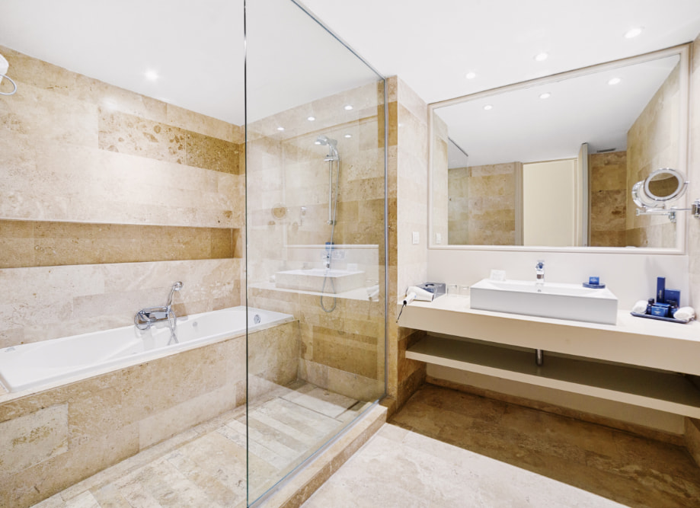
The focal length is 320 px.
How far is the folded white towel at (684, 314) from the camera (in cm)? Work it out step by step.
Opposite edges: (673, 314), (695, 314)
Real size ≈ 12.0 cm
Size in pixels = 695 − 673 = 22 px
Depth = focal length × real size / size in pixels = 320 × 12.0 / 22 = 174.5 cm
